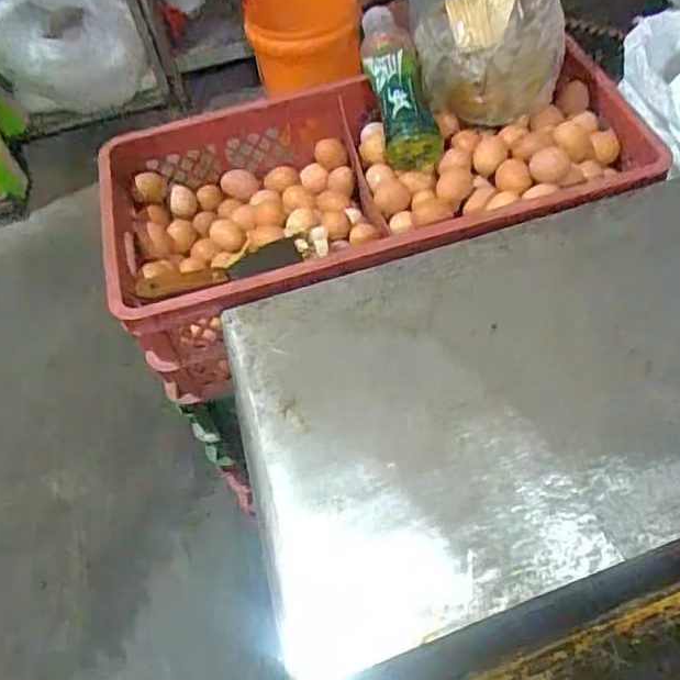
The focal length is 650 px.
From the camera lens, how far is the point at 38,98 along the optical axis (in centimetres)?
183.6

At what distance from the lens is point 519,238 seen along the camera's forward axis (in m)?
0.70

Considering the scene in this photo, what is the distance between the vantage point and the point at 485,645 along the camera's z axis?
418mm

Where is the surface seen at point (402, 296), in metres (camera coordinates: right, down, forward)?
(0.064, -0.044, 0.662)

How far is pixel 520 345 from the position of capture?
605 millimetres

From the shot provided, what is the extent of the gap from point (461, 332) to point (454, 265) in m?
0.10

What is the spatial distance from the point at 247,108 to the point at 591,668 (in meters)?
0.81

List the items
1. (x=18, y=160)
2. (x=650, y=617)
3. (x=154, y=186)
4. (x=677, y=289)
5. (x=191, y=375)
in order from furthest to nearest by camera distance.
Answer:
(x=18, y=160), (x=154, y=186), (x=191, y=375), (x=677, y=289), (x=650, y=617)

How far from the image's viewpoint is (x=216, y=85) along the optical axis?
8.245ft

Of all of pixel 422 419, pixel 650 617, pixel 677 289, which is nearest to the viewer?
pixel 650 617

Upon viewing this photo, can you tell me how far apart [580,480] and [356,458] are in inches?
7.22

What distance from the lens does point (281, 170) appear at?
3.164 ft

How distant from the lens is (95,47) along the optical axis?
1960mm

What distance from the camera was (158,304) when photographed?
70.8 cm

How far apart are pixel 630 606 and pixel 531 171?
516 mm

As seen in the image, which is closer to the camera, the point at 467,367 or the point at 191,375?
the point at 467,367

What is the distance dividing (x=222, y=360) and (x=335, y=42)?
4.561 feet

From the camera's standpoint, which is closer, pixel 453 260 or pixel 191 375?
pixel 453 260

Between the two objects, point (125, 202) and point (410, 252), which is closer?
point (410, 252)

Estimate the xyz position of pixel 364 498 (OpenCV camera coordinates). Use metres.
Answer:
(0.020, 0.129, 0.525)

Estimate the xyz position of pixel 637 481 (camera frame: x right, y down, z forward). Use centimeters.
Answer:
(23.5, 11.2, 50.0)

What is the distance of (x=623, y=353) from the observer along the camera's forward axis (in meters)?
0.59

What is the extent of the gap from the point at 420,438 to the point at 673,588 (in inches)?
8.70
